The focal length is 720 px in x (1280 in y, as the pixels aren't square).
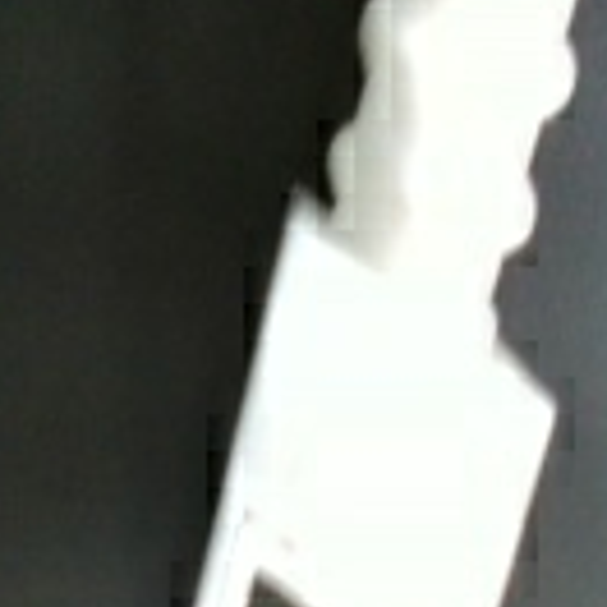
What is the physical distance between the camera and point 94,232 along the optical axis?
107 mm

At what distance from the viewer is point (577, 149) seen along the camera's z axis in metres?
0.107

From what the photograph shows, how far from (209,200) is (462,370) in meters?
0.039

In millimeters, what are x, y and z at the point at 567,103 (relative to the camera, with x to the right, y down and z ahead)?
(37, -16, 107)

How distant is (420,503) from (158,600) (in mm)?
43

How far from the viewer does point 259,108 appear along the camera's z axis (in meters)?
0.106

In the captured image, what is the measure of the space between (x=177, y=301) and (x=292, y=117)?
0.023 metres

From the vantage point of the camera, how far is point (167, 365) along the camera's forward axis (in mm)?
109

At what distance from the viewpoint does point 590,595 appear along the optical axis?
112 mm

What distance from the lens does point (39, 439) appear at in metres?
0.110

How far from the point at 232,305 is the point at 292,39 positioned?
0.023 metres

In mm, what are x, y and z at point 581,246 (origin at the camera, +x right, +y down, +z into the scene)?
(40, -5, 108)

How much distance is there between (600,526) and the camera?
111 mm

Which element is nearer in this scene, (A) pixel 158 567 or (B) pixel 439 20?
(B) pixel 439 20

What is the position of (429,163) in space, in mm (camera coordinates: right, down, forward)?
(15, -10, 91)

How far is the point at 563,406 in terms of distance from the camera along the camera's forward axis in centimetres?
11.0

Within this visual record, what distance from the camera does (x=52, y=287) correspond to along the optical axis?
0.108 meters

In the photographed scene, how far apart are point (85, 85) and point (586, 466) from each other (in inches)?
3.16
